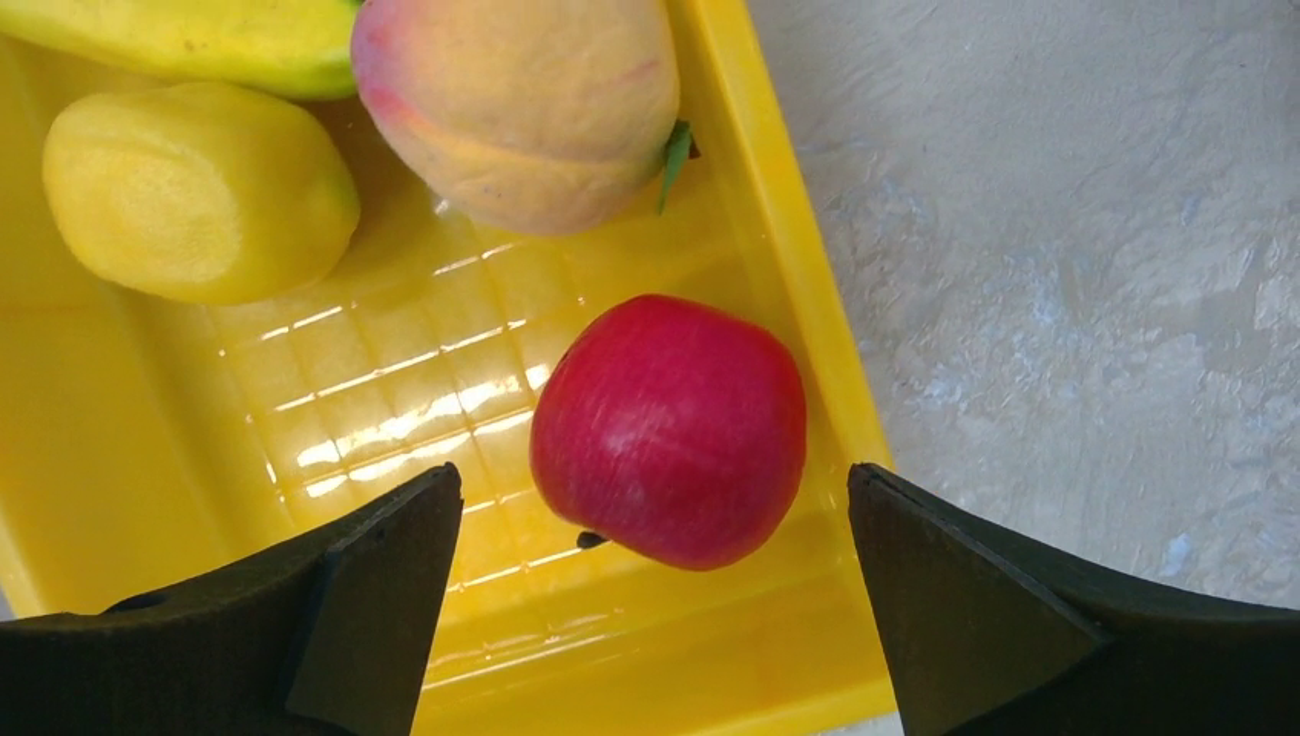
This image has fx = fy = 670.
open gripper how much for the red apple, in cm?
6.9 centimetres

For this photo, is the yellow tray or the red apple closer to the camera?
the red apple

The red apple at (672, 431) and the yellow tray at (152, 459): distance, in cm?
19.8 centimetres

